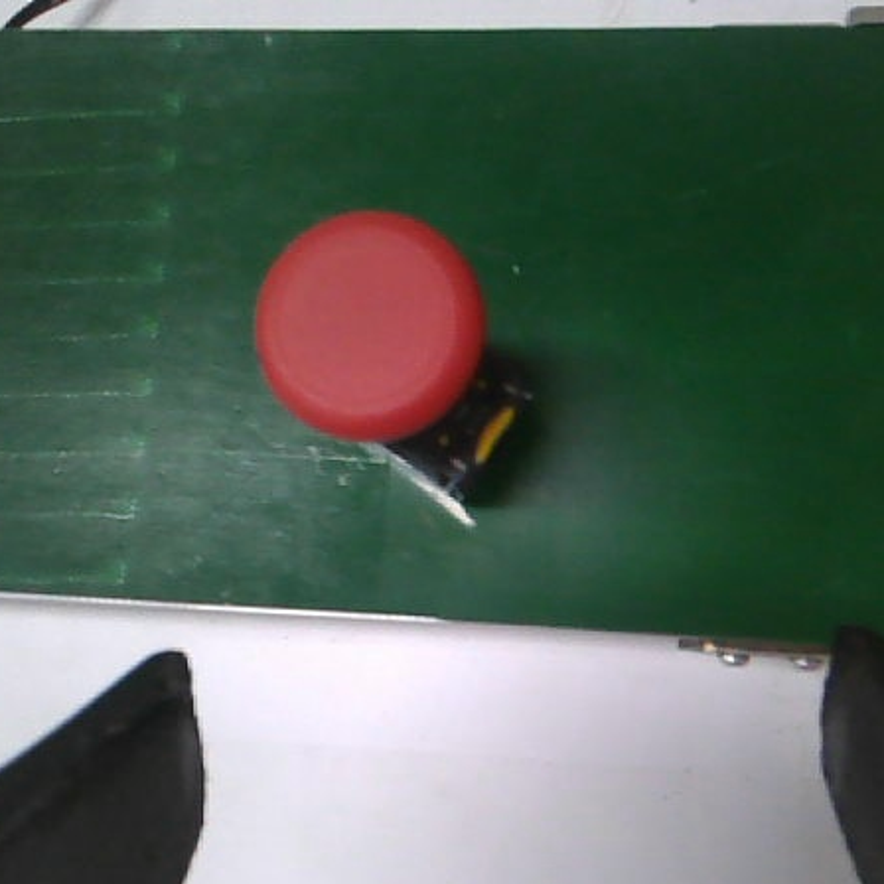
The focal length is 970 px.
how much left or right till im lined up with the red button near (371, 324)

0.025 metres left

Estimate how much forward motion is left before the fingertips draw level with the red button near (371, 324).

0.059 metres

